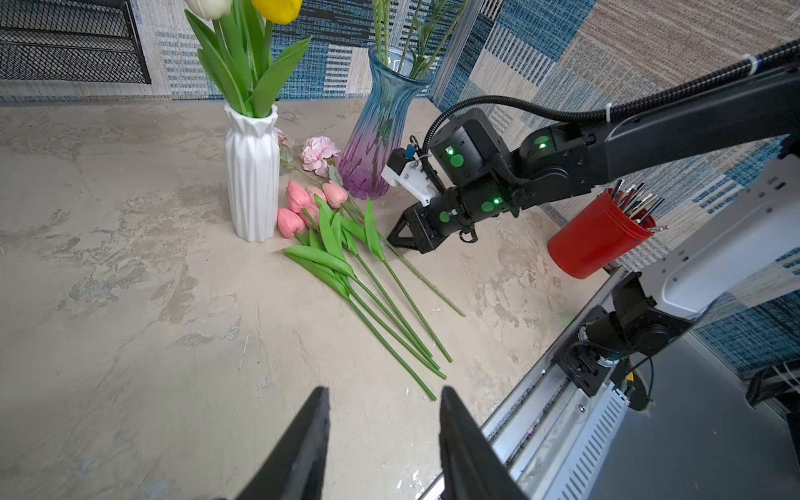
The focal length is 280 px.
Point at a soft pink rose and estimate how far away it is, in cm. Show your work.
Pixel: (321, 148)
Edges: (311, 170), (327, 137)
Apparent span = sqrt((327 - 311)^2 + (170 - 137)^2) = 37 px
Physical span: about 6.6 cm
Depth = focal length * physical span / apparent span = 280 * 6.6 / 37 = 49.9 cm
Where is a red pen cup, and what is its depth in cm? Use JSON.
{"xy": [601, 233], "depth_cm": 53.8}
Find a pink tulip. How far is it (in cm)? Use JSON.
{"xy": [290, 223], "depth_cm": 40.8}
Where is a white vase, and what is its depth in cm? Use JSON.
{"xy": [251, 139], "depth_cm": 29.4}
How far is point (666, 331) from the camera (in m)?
0.38
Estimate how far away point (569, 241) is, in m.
0.59
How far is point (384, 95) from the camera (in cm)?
41.1
